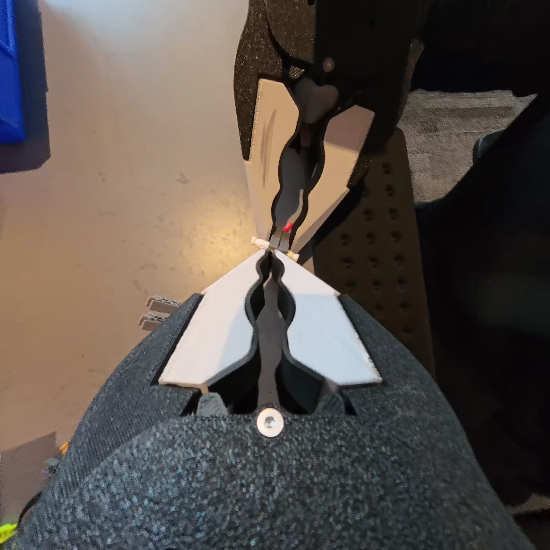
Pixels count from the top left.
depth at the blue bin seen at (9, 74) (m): 0.189
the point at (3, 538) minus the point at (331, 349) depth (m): 0.115
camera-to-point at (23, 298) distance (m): 0.207
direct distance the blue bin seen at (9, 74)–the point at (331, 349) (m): 0.322
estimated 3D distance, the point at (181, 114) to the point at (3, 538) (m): 0.396
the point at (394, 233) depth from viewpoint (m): 0.209
